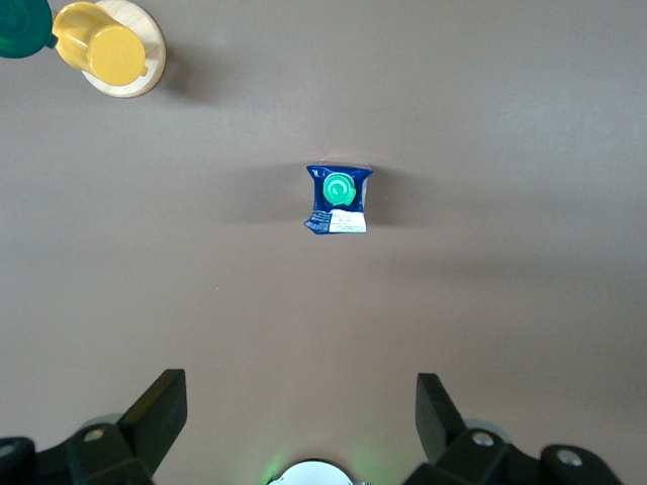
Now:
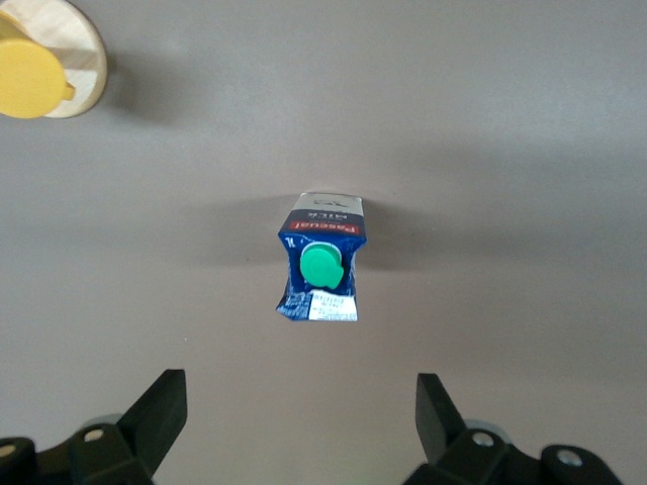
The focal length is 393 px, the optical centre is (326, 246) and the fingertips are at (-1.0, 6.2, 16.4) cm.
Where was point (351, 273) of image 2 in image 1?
[361, 195]
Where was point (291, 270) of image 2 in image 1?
[316, 193]
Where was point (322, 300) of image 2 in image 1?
[340, 217]
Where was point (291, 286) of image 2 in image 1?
[316, 205]
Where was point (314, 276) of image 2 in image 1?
[334, 197]
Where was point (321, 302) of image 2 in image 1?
[339, 219]
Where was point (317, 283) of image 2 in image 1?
[336, 202]
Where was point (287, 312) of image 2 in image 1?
[313, 226]
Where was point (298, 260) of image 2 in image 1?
[321, 186]
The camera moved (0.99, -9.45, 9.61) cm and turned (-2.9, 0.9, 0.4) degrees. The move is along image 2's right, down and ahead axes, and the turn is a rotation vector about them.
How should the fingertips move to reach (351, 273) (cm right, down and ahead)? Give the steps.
In image 1: (361, 195)
Lens distortion: small
With the camera's turn undone = (361, 195) rotated by (2.9, -0.9, -0.4) degrees = (355, 174)
Disparity in y = 174 - 273 = -99 px
Pixels from centre = 174 - 246 = -72 px
Depth = (focal length × move down - pixels from centre × move ahead) / disparity = (393 × (-9.45) - (-72) × 9.61) / (-99) = (-3713.85 - (-691.92)) / (-99) = -3021.93 / (-99) = 30.5 cm
Right of the camera = (x - centre x) × depth / focal length = (351 - 326) × 30.5 / 393 = 1.9 cm
Down from the camera = (y - centre y) × depth / focal length = (273 - 246) × 30.5 / 393 = 2.1 cm
From the fingertips = (right, down, depth) - fingertips = (1.9, 2.1, 30.5) - (-1.0, 6.2, 16.4) = (2.9, -4.1, 14.1) cm
Would the fingertips close on that exact spot? no
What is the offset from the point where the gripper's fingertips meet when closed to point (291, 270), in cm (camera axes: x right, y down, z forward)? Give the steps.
In image 1: (316, 193)
Lens distortion: small
With the camera's turn undone = (316, 193) rotated by (2.9, -0.9, -0.4) degrees = (309, 173)
Disparity in y = 173 - 270 = -97 px
Pixels from centre = 173 - 246 = -73 px
Depth = (focal length × move down - pixels from centre × move ahead) / disparity = (393 × (-9.45) - (-73) × 9.61) / (-97) = (-3713.85 - (-701.53)) / (-97) = -3012.32 / (-97) = 31.1 cm
Right of the camera = (x - centre x) × depth / focal length = (291 - 326) × 31.1 / 393 = -2.8 cm
Down from the camera = (y - centre y) × depth / focal length = (270 - 246) × 31.1 / 393 = 1.9 cm
From the fingertips = (right, down, depth) - fingertips = (-2.8, 1.9, 31.1) - (-1.0, 6.2, 16.4) = (-1.8, -4.3, 14.7) cm
Would the fingertips close on that exact spot? no
